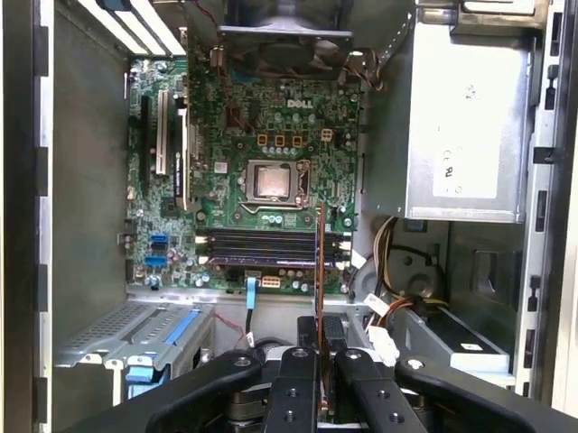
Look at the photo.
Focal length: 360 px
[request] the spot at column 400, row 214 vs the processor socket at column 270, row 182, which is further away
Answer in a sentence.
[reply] Out of the spot at column 400, row 214 and the processor socket at column 270, row 182, the one further from the camera is the processor socket at column 270, row 182.
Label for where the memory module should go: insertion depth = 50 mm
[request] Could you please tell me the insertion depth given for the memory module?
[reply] 50 mm
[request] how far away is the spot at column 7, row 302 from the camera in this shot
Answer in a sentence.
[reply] Relative to the camera, the spot at column 7, row 302 sits at a depth of 230 millimetres.
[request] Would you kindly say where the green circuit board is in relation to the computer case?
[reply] The green circuit board is inside the computer case.
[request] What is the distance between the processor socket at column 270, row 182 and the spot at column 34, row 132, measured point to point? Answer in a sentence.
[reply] In the real scene, the processor socket at column 270, row 182 and the spot at column 34, row 132 are separated by 208 millimetres, point to point.
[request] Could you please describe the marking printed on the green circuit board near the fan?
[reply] It has the word "DELL" printed in white letters.
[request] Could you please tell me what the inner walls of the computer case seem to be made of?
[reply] Grey metal
